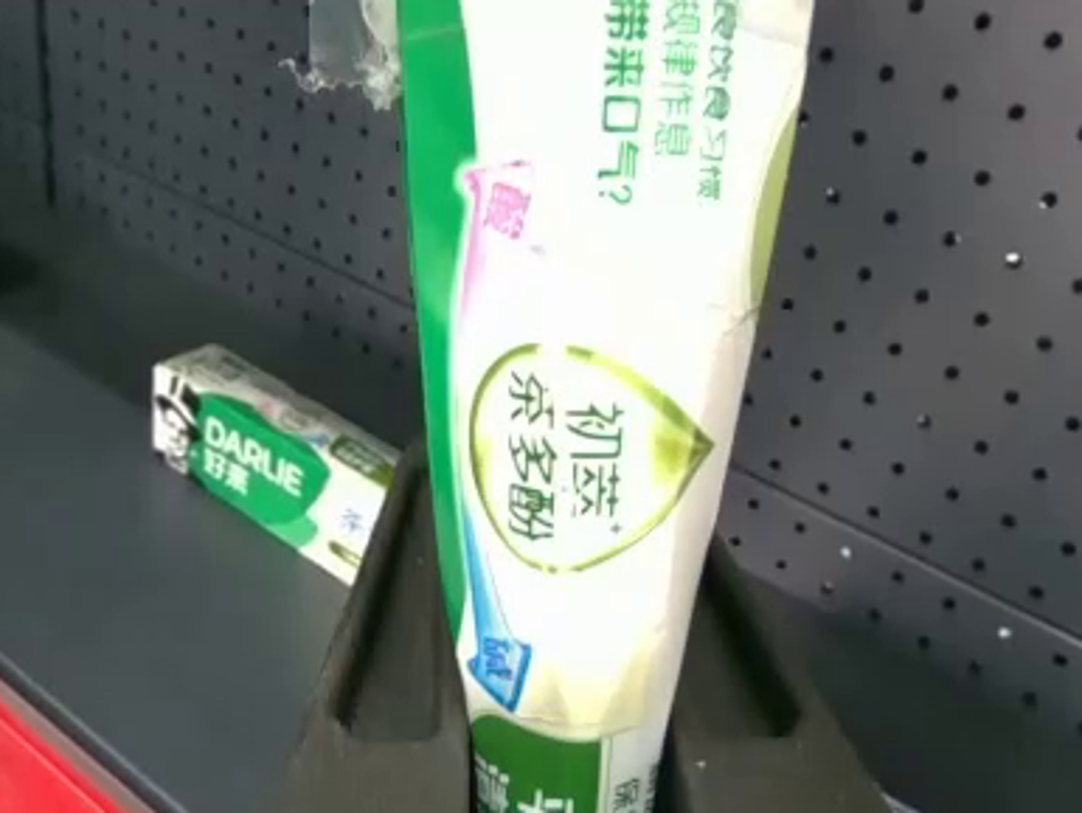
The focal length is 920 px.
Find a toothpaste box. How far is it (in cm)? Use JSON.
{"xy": [245, 437], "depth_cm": 42.6}
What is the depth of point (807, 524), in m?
0.443
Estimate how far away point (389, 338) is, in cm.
56.9
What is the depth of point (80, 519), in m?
0.422
